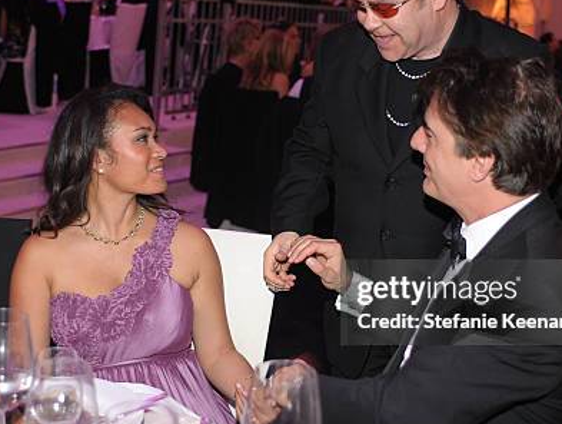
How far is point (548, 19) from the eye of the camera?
17.1 meters

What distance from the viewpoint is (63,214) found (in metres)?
2.43

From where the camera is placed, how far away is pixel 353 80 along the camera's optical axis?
8.82ft

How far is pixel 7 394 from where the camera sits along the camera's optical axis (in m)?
1.44

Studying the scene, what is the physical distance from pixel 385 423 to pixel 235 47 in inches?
201

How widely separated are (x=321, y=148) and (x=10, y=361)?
4.96 feet

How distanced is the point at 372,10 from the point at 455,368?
1053 millimetres

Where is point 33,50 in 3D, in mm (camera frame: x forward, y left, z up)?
(8349, 2238, 1455)

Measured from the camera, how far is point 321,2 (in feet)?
35.7

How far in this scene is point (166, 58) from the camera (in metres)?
8.69

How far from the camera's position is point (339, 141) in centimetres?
269

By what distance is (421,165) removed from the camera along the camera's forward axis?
2540 millimetres

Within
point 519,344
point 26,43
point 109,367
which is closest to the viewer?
point 519,344

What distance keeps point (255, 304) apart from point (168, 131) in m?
6.09

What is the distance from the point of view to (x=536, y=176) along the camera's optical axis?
67.8 inches

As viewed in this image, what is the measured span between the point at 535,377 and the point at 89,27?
8.17 m

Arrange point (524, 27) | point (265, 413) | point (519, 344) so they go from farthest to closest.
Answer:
1. point (524, 27)
2. point (519, 344)
3. point (265, 413)

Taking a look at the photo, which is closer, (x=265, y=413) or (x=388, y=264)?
(x=265, y=413)

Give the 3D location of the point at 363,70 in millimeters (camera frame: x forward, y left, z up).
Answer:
(2683, -239, 406)

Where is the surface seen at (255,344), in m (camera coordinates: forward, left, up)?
(2.59, 0.07, -0.37)

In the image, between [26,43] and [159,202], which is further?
[26,43]

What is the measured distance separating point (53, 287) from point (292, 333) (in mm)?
2805

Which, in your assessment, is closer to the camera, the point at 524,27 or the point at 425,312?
the point at 425,312
